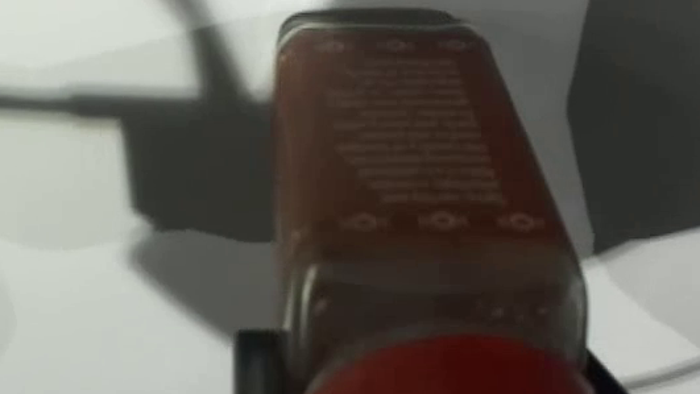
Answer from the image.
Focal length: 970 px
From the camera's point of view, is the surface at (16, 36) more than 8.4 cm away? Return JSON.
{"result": true}
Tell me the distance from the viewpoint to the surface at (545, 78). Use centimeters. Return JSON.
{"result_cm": 21.7}
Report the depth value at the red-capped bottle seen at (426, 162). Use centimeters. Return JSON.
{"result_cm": 16.0}
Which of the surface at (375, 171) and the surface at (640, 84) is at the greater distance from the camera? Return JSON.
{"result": "surface at (640, 84)"}
